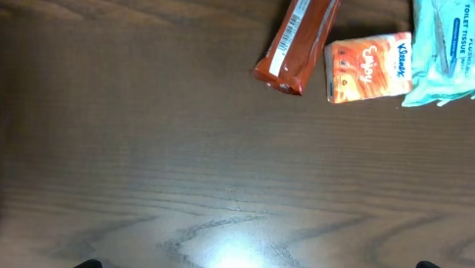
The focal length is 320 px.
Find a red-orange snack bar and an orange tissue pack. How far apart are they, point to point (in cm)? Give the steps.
Red-orange snack bar: pixel (299, 38), depth ≈ 27.5 cm
Orange tissue pack: pixel (368, 69), depth ≈ 27.9 cm
Difference in the image plane ≈ 6.7 cm
Depth difference = 27.9 - 27.5 = 0.4 cm
Straight-line distance = √(difference in the image plane² + depth difference²) = √(6.7² + 0.4²) = 6.7 cm
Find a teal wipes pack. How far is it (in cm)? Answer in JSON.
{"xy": [449, 43], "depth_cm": 27.3}
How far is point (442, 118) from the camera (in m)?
0.323
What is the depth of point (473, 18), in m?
0.259
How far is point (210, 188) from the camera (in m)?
0.316
